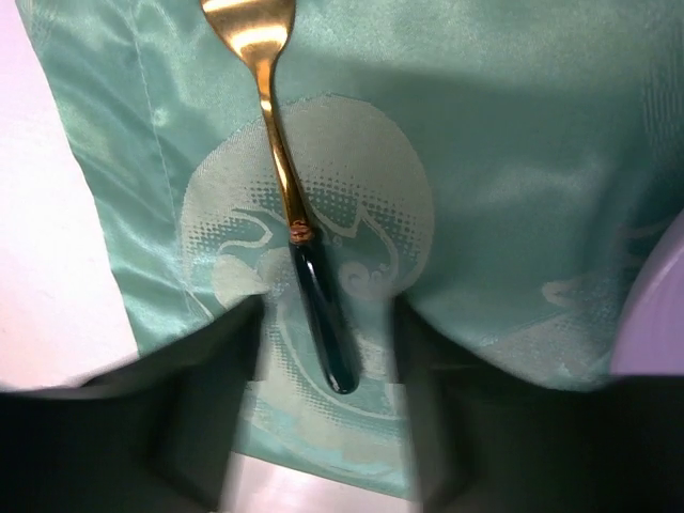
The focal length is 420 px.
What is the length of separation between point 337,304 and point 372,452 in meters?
0.102

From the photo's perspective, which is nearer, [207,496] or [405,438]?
[207,496]

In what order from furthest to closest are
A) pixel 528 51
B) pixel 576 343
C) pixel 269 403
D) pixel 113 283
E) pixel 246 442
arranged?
pixel 246 442, pixel 269 403, pixel 113 283, pixel 576 343, pixel 528 51

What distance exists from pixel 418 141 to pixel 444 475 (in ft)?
0.256

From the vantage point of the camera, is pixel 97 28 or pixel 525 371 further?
pixel 525 371

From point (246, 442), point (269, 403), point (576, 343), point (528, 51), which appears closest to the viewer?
point (528, 51)

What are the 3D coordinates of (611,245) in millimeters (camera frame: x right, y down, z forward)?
(74, -4, 114)

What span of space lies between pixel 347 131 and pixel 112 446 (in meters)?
0.087

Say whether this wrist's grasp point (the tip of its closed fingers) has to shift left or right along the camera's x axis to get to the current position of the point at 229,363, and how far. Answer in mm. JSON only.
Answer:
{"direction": "left", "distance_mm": 26}

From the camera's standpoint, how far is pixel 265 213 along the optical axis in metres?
0.137

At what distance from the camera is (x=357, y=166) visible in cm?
11.8

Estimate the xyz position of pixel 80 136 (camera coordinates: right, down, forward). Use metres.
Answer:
(-0.085, -0.041, 0.136)

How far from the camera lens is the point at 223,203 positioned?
0.138m

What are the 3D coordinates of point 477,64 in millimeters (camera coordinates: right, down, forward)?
(31, -44, 94)

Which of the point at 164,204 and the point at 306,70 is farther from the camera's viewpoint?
the point at 164,204

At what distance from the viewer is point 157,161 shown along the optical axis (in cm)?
13.4

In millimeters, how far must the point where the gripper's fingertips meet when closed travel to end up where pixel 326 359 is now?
33

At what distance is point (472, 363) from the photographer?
8.7cm

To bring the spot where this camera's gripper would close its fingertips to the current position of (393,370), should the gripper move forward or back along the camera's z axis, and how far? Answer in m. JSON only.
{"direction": "forward", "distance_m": 0.024}

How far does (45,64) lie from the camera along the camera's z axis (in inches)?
4.80

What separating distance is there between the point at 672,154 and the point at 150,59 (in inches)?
5.24

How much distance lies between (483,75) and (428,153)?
0.075ft

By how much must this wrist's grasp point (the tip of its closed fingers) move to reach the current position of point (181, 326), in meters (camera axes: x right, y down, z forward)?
(-0.066, 0.013, 0.038)

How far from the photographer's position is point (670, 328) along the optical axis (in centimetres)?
11.9

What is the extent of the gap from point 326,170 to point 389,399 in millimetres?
111

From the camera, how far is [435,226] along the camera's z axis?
0.408 feet

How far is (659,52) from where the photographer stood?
0.085 meters
